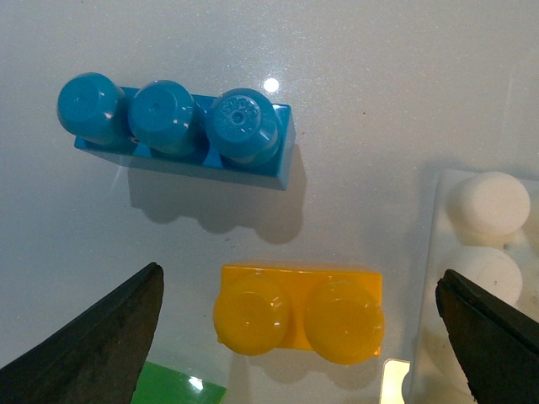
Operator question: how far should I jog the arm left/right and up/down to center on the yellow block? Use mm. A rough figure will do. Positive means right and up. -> (9, -17)
